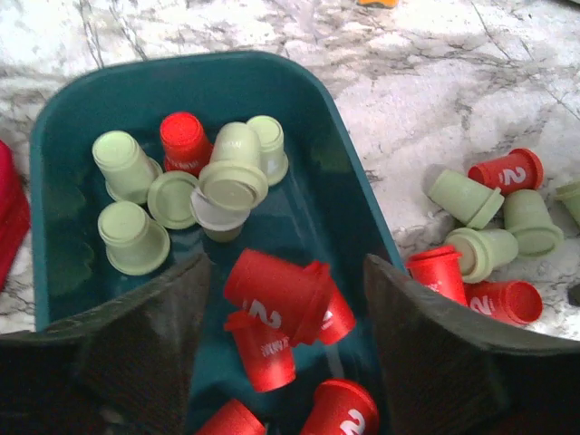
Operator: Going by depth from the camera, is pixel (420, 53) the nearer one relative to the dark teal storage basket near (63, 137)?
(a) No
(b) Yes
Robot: a
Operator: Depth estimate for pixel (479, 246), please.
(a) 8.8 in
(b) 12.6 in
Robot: a
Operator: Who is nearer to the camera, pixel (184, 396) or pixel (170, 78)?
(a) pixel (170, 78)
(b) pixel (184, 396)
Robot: b
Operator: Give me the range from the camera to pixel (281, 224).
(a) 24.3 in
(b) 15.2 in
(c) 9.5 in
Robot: c
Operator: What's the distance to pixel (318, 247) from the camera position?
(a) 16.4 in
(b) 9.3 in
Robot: b
